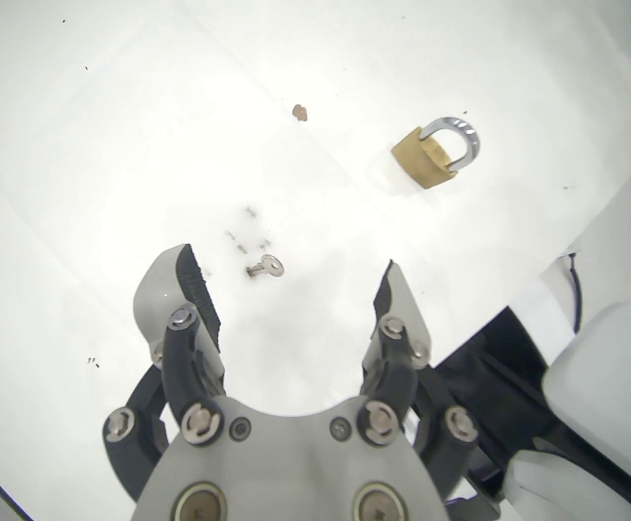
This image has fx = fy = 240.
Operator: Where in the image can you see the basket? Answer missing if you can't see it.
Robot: missing
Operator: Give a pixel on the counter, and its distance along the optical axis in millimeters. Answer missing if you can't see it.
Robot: (147, 124), 172 mm
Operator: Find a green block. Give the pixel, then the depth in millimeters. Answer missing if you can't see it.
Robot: missing
